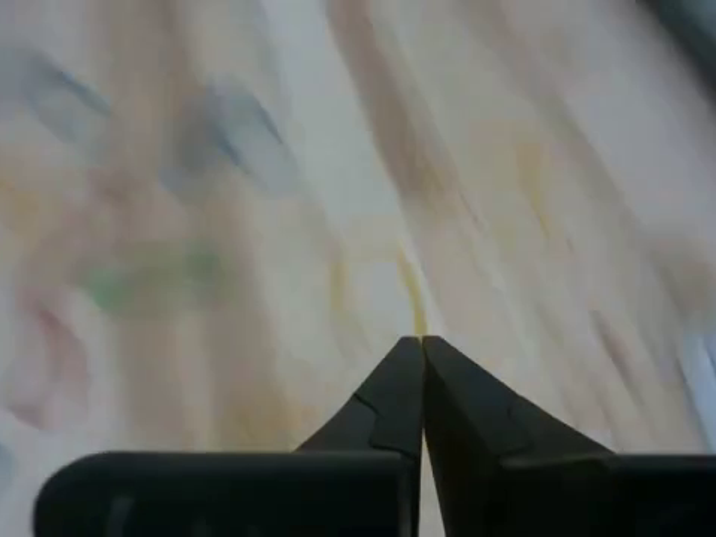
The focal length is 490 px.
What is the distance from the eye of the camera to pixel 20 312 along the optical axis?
0.961 feet

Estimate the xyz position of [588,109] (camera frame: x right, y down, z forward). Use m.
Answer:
(0.163, -0.112, 0.336)

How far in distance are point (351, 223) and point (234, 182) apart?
85mm

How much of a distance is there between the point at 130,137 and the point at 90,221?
0.232ft

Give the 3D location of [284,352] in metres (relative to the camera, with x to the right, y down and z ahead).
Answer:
(-0.041, 0.047, 0.271)

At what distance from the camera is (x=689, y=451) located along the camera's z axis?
0.768 feet

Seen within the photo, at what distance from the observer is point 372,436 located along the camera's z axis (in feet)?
0.204

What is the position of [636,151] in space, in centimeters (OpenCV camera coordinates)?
(18.7, -7.9, 31.7)

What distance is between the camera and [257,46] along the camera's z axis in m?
0.385

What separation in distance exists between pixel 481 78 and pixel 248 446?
0.295 metres

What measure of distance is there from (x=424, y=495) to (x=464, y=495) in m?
0.179

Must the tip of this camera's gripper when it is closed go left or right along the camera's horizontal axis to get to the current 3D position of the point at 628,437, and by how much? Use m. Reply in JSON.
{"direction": "right", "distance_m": 0.123}

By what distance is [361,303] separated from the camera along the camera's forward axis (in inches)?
11.10

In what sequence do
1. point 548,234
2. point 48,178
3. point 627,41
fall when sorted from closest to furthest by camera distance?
point 548,234, point 48,178, point 627,41

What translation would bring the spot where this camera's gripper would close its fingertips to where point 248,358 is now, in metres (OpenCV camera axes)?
(-0.075, 0.031, 0.163)

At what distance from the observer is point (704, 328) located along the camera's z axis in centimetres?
26.1

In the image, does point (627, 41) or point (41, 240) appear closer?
point (41, 240)

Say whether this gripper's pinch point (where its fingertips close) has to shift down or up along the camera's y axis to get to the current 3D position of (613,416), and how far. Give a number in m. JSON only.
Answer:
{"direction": "down", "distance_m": 0.057}

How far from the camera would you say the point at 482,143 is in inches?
12.92

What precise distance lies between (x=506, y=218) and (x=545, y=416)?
247mm

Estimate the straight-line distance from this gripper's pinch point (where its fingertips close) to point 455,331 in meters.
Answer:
0.167

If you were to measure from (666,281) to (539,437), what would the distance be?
26.5 cm

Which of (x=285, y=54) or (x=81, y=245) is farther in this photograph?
(x=285, y=54)

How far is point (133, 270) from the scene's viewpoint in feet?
0.988

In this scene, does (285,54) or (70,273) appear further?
(285,54)

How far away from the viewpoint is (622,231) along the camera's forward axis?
11.45 inches

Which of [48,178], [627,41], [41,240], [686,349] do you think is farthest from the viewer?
[627,41]
